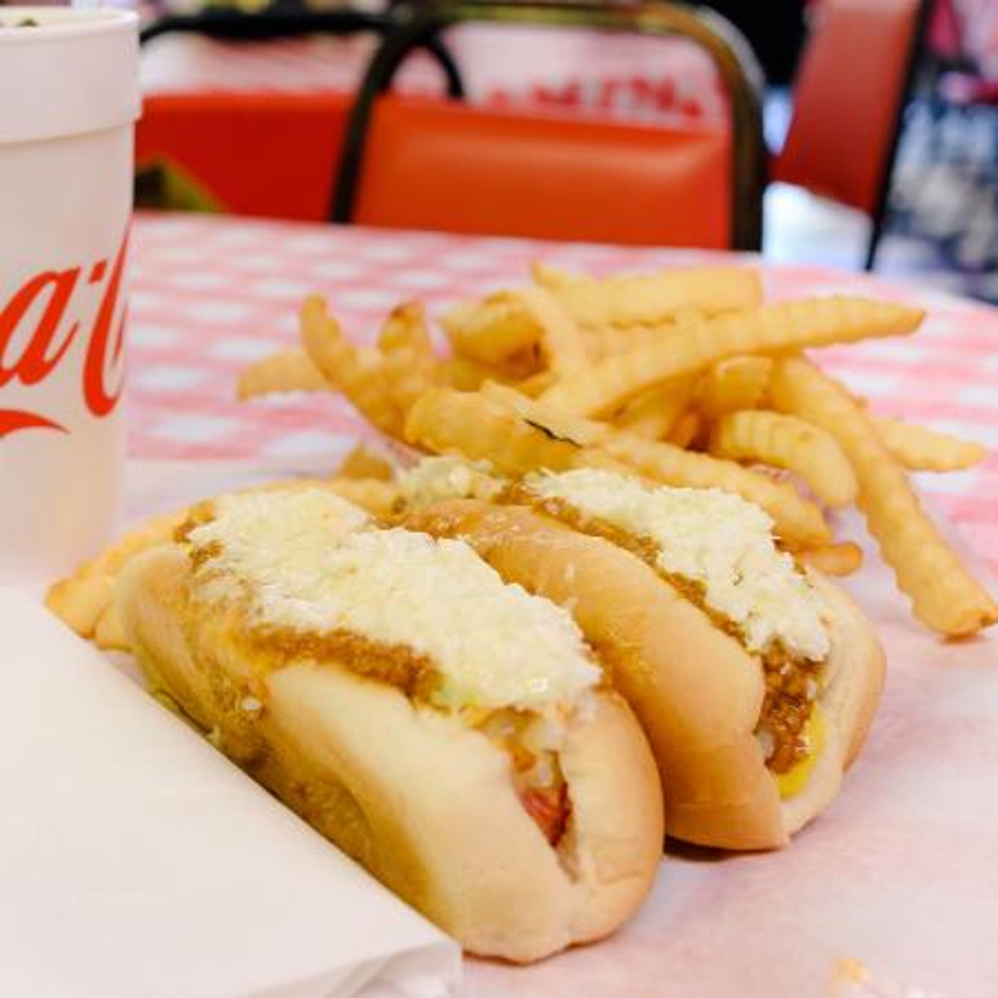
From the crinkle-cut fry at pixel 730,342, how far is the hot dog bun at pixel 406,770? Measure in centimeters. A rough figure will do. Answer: 21 cm
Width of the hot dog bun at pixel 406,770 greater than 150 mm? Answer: No
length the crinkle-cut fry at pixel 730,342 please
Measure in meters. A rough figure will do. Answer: 0.10 m
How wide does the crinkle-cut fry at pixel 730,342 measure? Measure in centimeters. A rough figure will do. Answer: 1 cm
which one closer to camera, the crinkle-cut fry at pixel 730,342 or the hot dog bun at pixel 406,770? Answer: The hot dog bun
